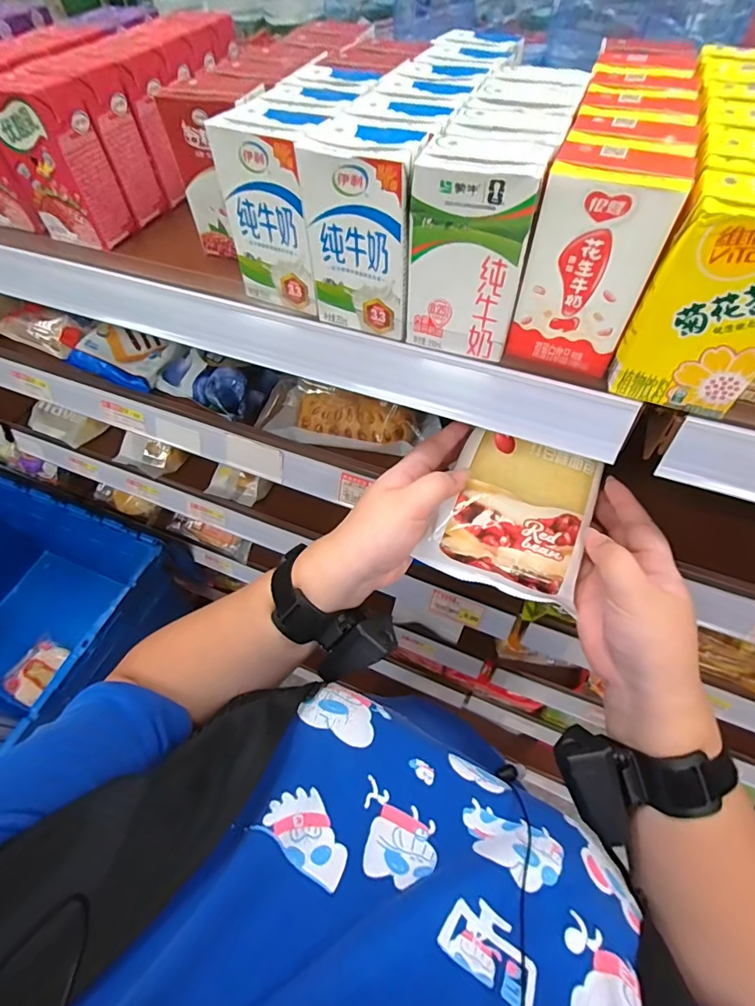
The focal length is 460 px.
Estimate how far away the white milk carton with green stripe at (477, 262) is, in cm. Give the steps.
Opposite edges: (489, 139), (438, 350)
Real span ≈ 13.0 cm
Apparent span = sqrt((489 - 438)^2 + (350 - 139)^2) = 217 px
Distance from the camera = focal length * real span / apparent span = 460 * 13.0 / 217 = 27.6 cm
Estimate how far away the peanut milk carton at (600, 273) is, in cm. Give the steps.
Opposite edges: (629, 142), (572, 373)
Real span ≈ 13.9 cm
Apparent span = sqrt((629 - 572)^2 + (373 - 142)^2) = 238 px
Distance from the camera = focal length * real span / apparent span = 460 * 13.9 / 238 = 26.9 cm
